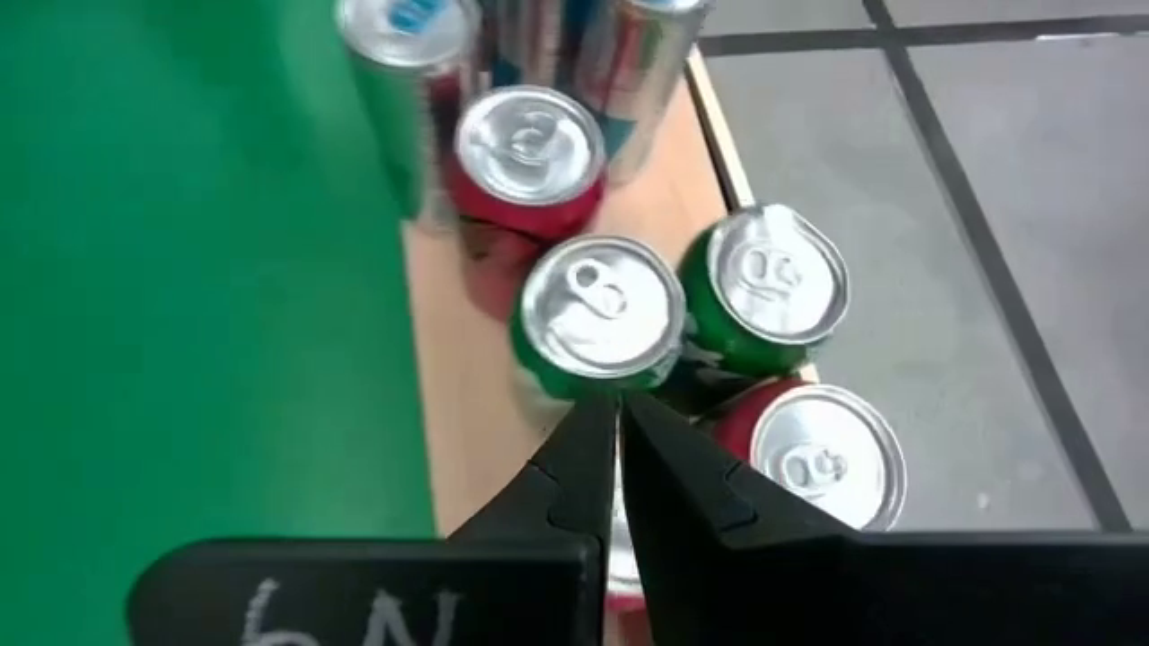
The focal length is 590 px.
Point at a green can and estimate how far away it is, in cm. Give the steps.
Pixel: (763, 277)
Edges: (752, 384), (772, 204)
Apparent span = sqrt((772 - 752)^2 + (384 - 204)^2) = 181 px
Physical span ≈ 6.9 cm
Depth = focal length * physical span / apparent span = 590 * 6.9 / 181 = 22.5 cm
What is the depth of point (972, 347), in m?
1.315
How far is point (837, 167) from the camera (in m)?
1.438
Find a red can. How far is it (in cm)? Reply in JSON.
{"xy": [803, 429], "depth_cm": 19.7}
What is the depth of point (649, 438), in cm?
8.4
